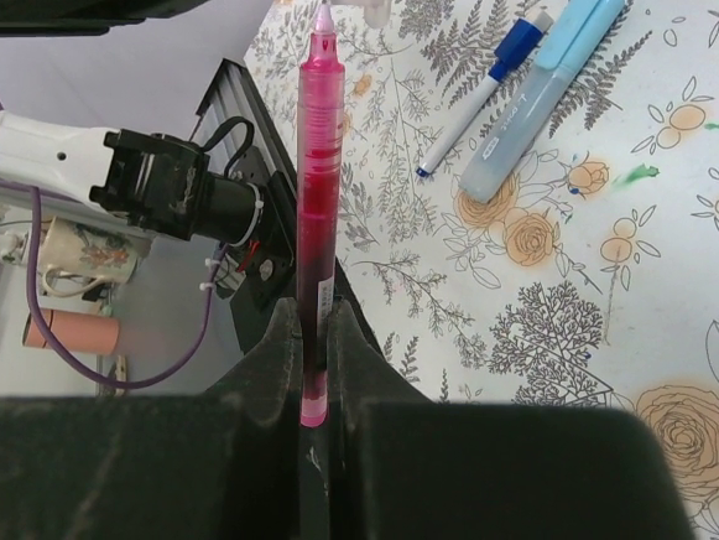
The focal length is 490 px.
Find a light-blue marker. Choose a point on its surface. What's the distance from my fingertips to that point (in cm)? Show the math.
Where the fingertips would meet: at (318, 310), depth ~ 14.9 cm
Light-blue marker: at (593, 8), depth ~ 23.1 cm
Forward = object depth - fingertip depth = 23.1 - 14.9 = 8.2 cm
Right of the fingertips ~ 13.1 cm
Down from the fingertips ~ -13.4 cm
Total distance = sqrt(forward**2 + right**2 + down**2) = sqrt(8.2**2 + 13.1**2 + (-13.4)**2) = 20.5 cm
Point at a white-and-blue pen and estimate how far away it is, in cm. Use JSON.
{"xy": [527, 31], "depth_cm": 26.4}
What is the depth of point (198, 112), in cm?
72.9
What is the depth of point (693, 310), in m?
0.183
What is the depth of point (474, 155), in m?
0.272
